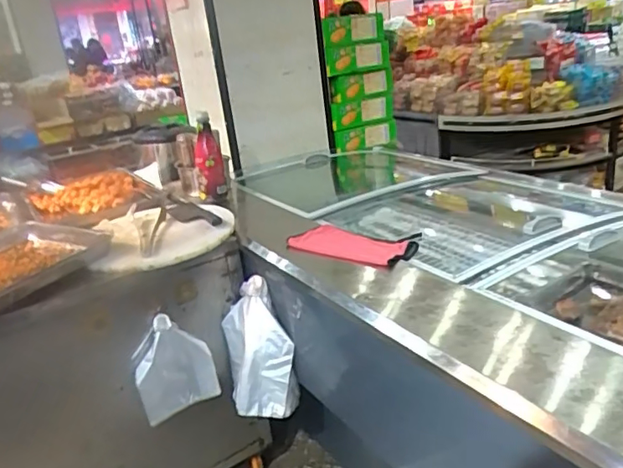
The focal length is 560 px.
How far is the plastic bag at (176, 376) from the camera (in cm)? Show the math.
Opposite edges: (155, 316), (187, 408)
Real span ≈ 24.9 cm
Span in pixels = sqrt((187 - 155)^2 + (408 - 316)^2) = 97 px
Depth = focal length * real span / span in pixels = 560 * 24.9 / 97 = 143.8 cm
